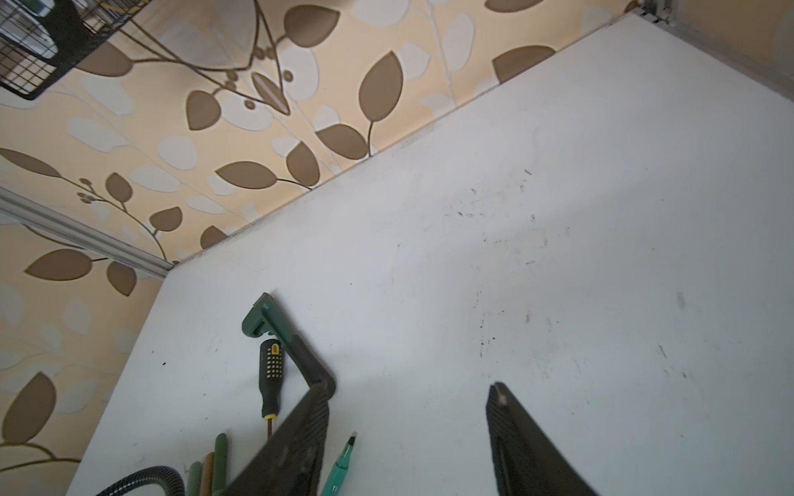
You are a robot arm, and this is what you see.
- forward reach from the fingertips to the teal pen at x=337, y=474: 8.6 centimetres
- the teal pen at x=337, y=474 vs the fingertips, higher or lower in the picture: Lower
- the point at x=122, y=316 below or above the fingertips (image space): Above
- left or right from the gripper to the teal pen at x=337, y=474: Left
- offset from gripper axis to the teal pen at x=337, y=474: 6.7 centimetres left, 22.7 centimetres down
